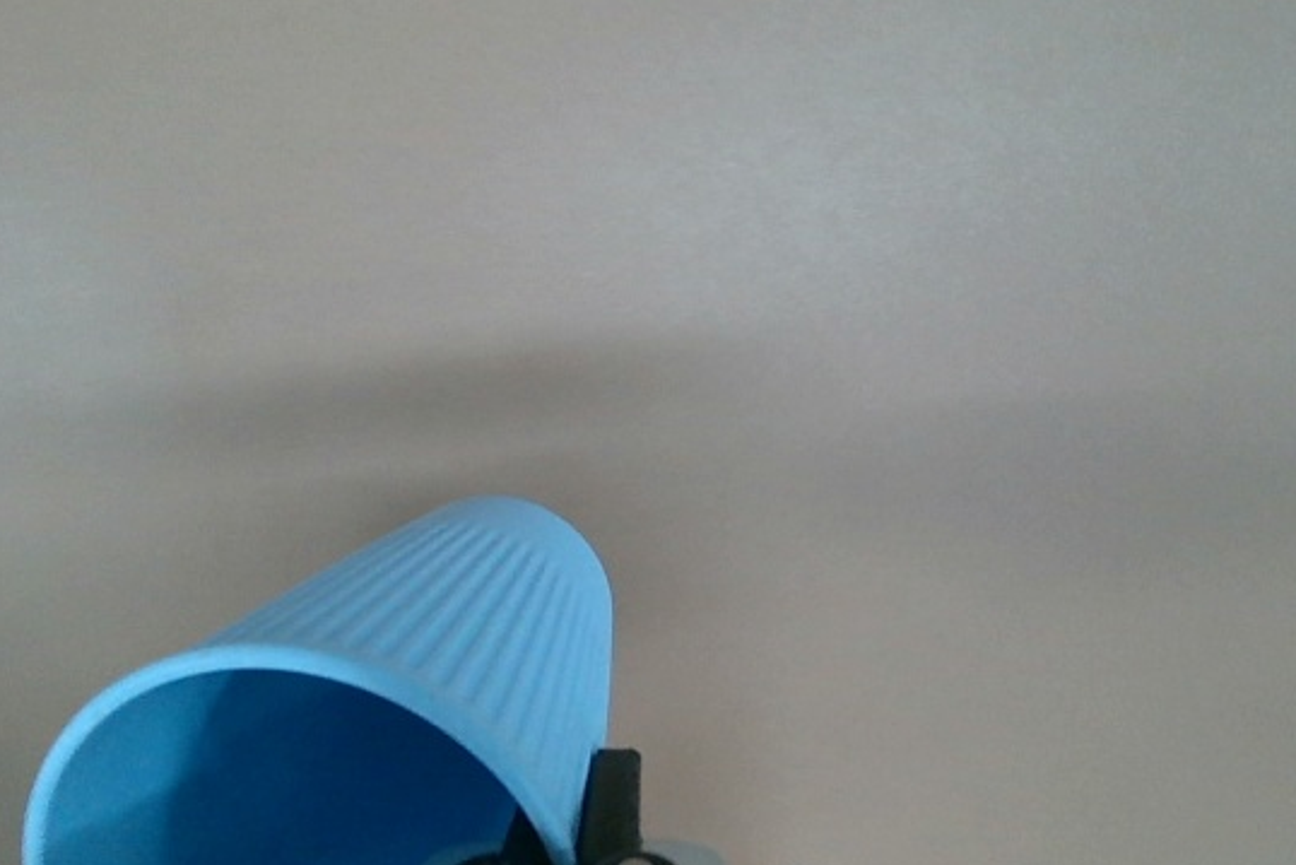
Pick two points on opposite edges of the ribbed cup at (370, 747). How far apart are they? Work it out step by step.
Real size ≈ 7.4 cm
Edges: (64, 731), (588, 759)
Size in the image = √((588 - 64)² + (759 - 731)²) = 525 px
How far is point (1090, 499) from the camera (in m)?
0.40
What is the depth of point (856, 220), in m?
0.38
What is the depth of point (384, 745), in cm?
20.1
